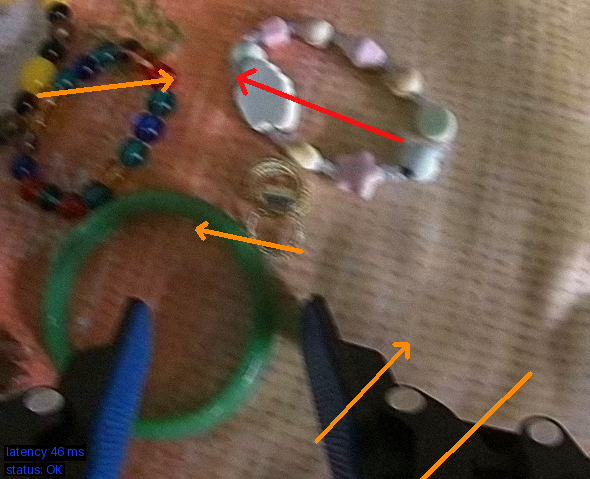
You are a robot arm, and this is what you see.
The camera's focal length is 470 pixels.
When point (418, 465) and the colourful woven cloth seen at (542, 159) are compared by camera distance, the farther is the colourful woven cloth seen at (542, 159).
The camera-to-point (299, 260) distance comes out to 12.9 cm.
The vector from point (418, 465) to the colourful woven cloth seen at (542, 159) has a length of 9.6 cm.
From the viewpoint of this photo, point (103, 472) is 6.8 cm away.
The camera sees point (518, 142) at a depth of 12.5 cm.
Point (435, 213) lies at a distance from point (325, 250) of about 3.2 cm.
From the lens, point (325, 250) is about 12.9 cm away.
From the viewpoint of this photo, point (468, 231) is 12.3 cm away.
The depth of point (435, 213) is 12.6 cm.
